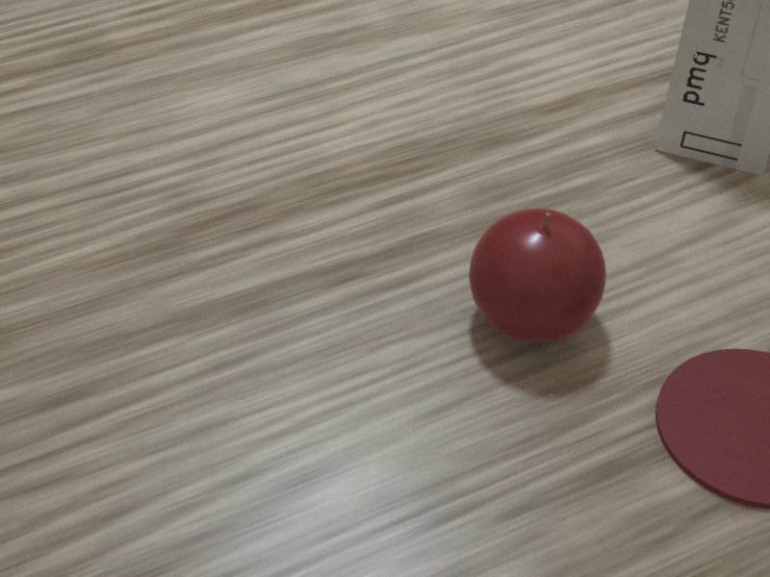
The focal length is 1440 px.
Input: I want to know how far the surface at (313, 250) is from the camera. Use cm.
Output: roughly 81.0 centimetres
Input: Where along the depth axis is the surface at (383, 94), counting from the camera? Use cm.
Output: roughly 91.6 centimetres
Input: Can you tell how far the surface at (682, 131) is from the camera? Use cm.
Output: roughly 87.3 centimetres
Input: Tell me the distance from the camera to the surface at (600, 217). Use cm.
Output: roughly 84.2 centimetres
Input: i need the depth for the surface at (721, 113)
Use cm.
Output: roughly 85.6 centimetres
